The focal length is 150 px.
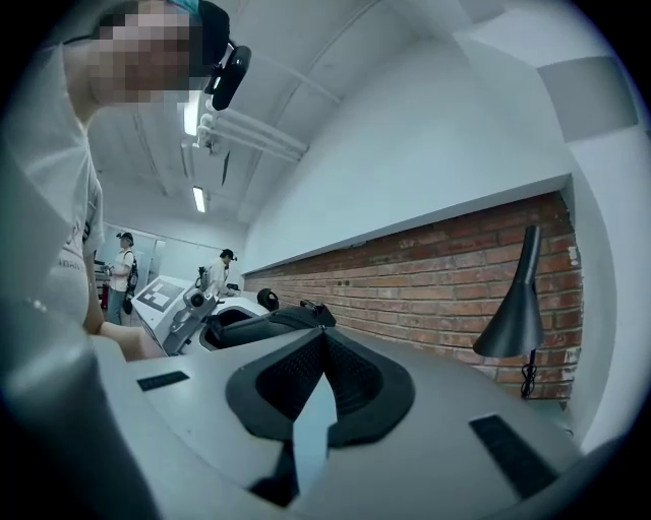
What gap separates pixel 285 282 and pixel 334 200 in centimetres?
118.4

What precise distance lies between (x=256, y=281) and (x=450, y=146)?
3576 millimetres

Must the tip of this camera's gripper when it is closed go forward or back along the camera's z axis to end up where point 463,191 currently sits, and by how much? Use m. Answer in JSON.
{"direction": "forward", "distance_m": 0.288}

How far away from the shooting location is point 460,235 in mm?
491

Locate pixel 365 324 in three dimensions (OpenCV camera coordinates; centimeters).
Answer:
(21.4, 36.5, 78.3)

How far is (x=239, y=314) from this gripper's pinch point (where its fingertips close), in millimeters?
146

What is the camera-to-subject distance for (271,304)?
148.7 centimetres

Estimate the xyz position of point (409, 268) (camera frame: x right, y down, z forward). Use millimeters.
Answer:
(380, 52, 653)

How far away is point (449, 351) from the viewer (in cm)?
43.3

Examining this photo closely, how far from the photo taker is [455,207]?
1.416 ft

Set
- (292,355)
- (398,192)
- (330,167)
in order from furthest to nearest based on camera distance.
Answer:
(330,167) > (398,192) > (292,355)

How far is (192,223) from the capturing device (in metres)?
4.11

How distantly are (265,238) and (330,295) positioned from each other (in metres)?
1.94

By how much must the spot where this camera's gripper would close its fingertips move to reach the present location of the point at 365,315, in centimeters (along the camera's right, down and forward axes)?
(22.3, 26.5, 69.2)

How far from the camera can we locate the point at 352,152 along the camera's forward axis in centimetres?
99.1

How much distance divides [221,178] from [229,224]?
2.32 metres

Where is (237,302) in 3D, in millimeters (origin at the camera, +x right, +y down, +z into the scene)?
(-130, 66, 205)

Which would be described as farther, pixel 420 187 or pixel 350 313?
pixel 350 313

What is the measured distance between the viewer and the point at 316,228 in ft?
3.93

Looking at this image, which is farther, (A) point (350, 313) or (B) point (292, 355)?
(A) point (350, 313)

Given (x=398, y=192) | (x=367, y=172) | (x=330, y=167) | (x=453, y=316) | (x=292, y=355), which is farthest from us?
(x=330, y=167)

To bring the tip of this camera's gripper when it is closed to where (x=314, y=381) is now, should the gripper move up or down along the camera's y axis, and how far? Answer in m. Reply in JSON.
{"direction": "down", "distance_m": 0.032}

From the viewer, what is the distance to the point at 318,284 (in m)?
1.24

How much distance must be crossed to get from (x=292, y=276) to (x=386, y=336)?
1.24 meters

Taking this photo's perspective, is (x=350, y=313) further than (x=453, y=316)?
Yes

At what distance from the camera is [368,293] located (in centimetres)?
81.5

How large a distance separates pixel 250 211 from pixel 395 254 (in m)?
4.50
